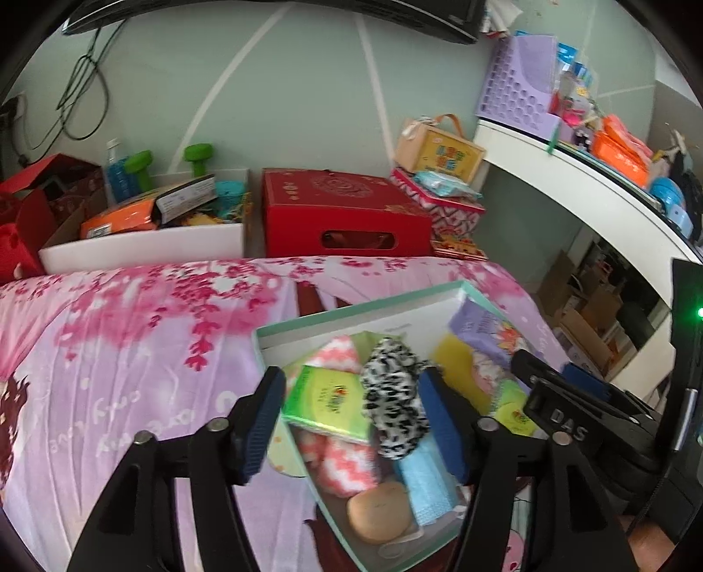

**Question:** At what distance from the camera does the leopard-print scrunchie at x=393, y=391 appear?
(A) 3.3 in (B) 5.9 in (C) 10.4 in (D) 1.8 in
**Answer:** B

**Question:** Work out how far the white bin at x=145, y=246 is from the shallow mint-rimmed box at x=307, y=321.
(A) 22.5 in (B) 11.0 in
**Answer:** B

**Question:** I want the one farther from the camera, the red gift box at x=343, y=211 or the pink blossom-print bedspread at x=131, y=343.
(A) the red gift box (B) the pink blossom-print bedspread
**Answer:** A

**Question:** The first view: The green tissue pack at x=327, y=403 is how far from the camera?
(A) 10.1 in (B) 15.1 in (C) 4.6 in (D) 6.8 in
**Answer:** D

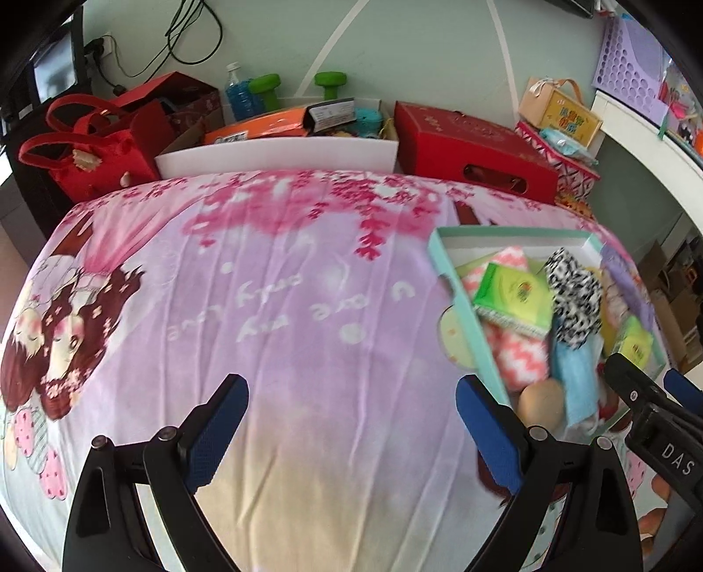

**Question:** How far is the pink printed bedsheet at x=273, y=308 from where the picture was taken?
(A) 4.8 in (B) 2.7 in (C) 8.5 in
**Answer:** C

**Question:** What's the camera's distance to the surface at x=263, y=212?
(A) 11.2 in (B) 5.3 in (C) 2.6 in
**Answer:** A

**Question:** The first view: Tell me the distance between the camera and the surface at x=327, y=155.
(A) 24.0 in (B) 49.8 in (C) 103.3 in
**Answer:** A

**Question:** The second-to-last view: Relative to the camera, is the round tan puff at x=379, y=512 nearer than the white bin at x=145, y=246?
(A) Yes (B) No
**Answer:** A

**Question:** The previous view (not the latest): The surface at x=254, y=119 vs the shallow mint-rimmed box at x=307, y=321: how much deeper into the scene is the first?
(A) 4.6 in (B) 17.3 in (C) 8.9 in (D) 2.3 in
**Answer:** C

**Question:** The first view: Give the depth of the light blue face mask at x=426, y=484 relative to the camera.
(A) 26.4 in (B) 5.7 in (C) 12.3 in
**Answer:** B

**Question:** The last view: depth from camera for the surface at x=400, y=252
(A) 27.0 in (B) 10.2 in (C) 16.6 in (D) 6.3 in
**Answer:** B

